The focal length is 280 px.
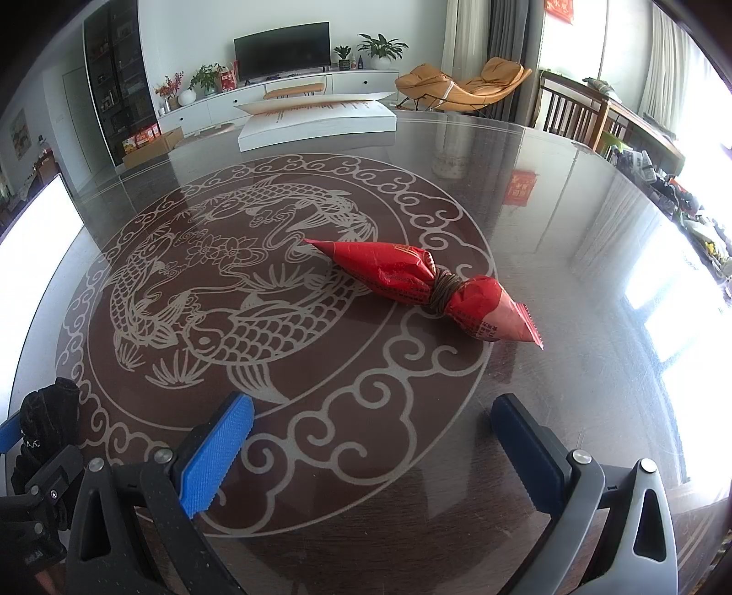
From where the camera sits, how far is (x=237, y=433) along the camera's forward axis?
93 mm

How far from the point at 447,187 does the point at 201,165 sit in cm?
31.1

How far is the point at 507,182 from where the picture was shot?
24.2 cm

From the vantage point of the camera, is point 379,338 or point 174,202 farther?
point 174,202

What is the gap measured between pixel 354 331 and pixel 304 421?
0.050 meters

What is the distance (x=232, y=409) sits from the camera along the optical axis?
0.305ft

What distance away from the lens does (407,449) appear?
0.346 ft

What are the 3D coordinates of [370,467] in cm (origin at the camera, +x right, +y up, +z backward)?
(0.0, -6.1, -10.1)

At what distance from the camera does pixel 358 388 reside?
0.399 ft

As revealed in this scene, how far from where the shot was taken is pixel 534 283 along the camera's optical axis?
15.9 centimetres

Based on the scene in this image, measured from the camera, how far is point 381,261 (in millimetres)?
131

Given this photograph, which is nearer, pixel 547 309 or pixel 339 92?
pixel 547 309

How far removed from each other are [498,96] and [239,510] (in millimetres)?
2300

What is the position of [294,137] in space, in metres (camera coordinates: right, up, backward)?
(-0.098, 0.226, -0.302)

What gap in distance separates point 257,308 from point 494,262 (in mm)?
148

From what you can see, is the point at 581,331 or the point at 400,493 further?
the point at 581,331

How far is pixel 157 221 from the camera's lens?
21.2cm

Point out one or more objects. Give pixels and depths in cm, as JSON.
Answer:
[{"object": "wrapped packet", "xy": [425, 286], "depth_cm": 13.2}]
